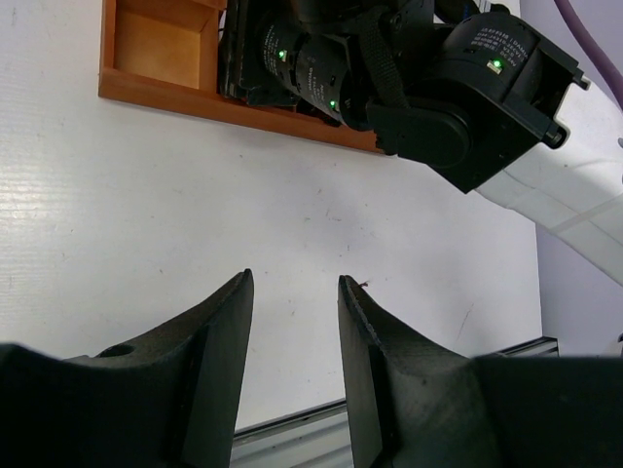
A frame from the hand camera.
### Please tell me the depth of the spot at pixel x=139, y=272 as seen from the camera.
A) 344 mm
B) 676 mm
A)

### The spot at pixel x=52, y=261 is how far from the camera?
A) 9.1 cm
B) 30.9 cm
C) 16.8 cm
B)

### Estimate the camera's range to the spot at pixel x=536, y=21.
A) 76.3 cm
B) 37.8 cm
A)

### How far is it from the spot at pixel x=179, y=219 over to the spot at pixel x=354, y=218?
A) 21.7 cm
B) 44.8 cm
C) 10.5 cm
A)

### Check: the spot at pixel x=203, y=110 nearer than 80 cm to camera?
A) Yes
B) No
A)

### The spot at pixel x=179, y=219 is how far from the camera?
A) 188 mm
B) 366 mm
B)

